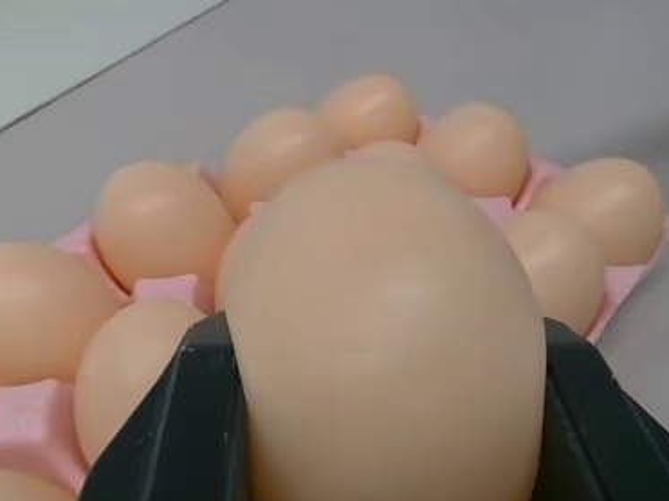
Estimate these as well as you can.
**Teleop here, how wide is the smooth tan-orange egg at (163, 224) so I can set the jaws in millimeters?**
39

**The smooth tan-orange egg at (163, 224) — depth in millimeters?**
198

